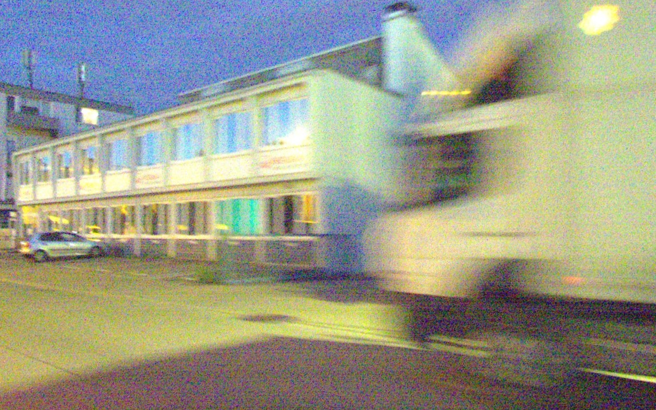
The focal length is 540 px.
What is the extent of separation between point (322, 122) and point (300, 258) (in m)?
4.81

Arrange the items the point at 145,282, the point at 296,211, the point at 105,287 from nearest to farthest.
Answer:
the point at 105,287
the point at 145,282
the point at 296,211

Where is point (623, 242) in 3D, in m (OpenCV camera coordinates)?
(3.25, 0.40, 6.21)

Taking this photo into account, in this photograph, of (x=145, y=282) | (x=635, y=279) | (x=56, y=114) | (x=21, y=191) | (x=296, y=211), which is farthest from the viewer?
(x=56, y=114)

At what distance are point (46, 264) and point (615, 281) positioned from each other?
2659 centimetres

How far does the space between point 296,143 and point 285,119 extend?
3130 mm

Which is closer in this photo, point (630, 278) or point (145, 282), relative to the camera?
point (630, 278)

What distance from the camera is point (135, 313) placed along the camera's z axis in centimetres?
1161

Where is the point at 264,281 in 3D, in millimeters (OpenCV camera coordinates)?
(-2002, 2273, 16504)

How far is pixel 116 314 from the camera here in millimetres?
11489

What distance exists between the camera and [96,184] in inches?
1137

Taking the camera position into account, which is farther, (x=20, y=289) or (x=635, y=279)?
(x=20, y=289)

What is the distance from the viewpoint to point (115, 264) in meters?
26.2

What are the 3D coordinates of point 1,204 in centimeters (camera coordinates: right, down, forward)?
(-2645, -9, 4220)

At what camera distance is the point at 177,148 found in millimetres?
25061

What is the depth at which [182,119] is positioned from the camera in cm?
2373

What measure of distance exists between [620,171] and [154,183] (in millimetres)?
22320

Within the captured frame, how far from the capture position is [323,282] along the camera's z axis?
1857 centimetres

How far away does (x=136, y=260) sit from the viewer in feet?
87.2

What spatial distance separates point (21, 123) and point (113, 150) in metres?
20.1

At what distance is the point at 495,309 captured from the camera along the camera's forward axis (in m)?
5.27

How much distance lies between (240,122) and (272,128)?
4.35 metres
